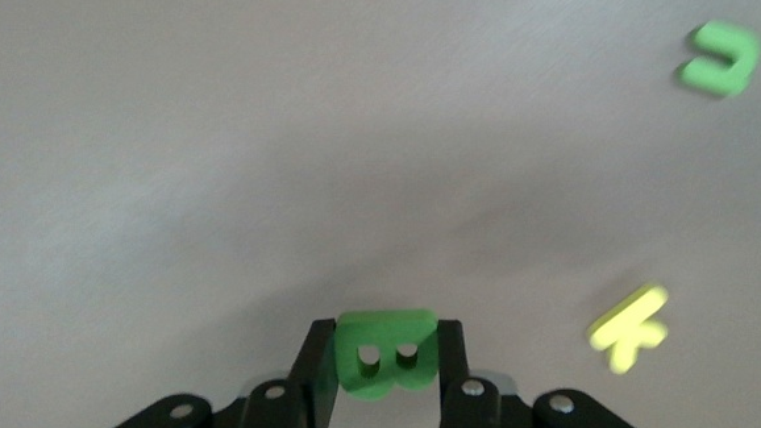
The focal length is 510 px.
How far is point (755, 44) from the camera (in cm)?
19.5
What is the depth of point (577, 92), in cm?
20.5
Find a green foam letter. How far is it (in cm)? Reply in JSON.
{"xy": [385, 356], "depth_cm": 14.7}
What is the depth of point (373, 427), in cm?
22.9
